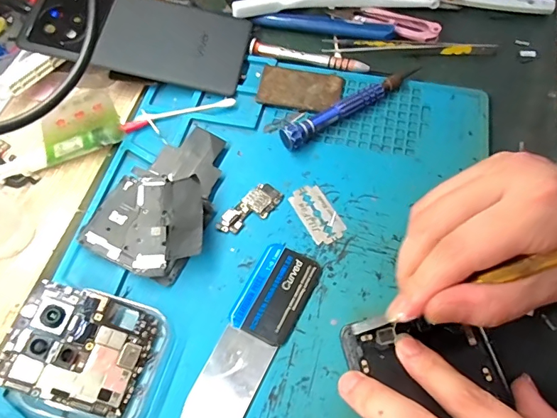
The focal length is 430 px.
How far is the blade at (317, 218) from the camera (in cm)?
27.1
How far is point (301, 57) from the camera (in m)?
0.330
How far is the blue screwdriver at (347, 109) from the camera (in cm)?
30.6
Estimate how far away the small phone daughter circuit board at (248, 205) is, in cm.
27.3
